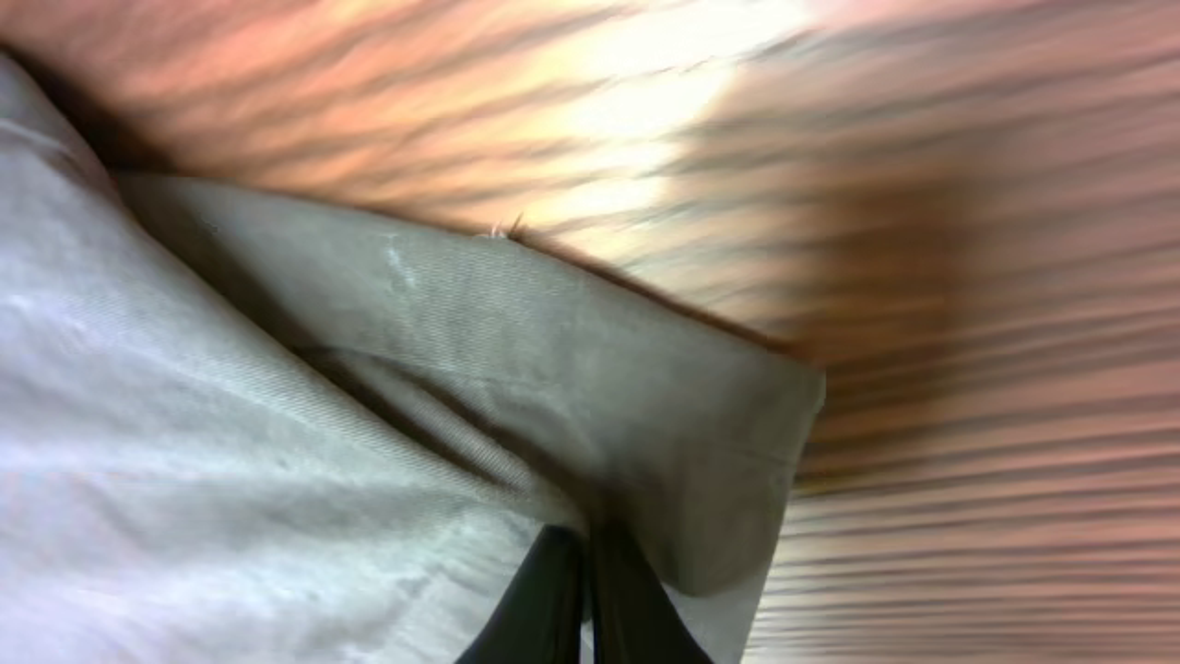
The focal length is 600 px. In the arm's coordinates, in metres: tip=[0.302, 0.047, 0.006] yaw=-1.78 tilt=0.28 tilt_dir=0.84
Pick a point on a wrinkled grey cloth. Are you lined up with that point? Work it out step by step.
Wrinkled grey cloth: pixel (329, 390)
Where the gripper would land: (602, 501)
Gap right in the image ≈ -0.055 m
Gap up in the image ≈ 0.015 m
Image right, in the arm's axes = (cos(yaw), sin(yaw)) = (cos(-1.78), sin(-1.78)) = (-0.208, -0.978)
Image up, in the arm's axes = (-sin(yaw), cos(yaw)) = (0.978, -0.208)
Move = gap right × image right + gap up × image up = -0.055 × (-0.208, -0.978) + 0.015 × (0.978, -0.208) = (0.026, 0.051) m
Goal = tip + move = (0.302, 0.047) + (0.026, 0.051) = (0.328, 0.098) m
Length of the move = √(0.026² + 0.051²) = 0.057 m
Lined up (within 0.02 m)? 0.057 ≥ 0.02, so no
